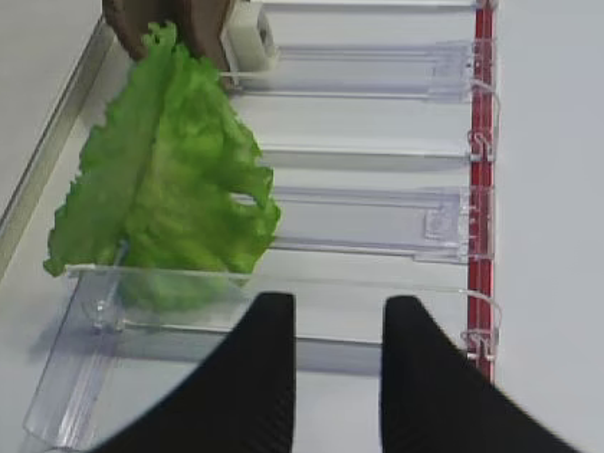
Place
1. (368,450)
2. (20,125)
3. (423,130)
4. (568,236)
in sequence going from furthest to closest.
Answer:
(20,125)
(423,130)
(568,236)
(368,450)

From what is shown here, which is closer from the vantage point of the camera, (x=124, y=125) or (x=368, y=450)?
(x=124, y=125)

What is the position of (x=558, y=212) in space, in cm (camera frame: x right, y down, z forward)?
(12.1, -0.7, 32.4)

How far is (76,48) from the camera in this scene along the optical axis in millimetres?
436

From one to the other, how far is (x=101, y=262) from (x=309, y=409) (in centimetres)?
11.1

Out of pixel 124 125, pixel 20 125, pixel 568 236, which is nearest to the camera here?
pixel 124 125

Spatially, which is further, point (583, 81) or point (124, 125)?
point (583, 81)

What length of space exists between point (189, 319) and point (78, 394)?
2.14 inches

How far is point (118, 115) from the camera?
0.822ft

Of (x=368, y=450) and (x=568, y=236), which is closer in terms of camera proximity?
(x=368, y=450)

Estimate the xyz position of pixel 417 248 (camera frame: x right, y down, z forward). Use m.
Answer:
(0.054, 0.010, 0.326)

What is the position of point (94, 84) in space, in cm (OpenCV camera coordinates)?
(-12.2, -8.4, 41.9)

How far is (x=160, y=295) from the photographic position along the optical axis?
31.6 cm

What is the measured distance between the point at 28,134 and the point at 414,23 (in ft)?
0.75

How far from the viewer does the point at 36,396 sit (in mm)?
317

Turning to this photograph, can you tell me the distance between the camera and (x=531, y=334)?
0.29 metres

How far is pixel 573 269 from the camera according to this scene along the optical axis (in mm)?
307

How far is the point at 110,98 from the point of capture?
412 mm

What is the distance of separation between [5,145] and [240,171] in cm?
18.8

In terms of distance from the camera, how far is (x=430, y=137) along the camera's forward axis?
360 millimetres

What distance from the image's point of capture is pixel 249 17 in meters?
0.36

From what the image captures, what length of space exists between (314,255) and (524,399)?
11.2 centimetres

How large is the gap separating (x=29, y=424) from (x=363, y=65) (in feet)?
0.80
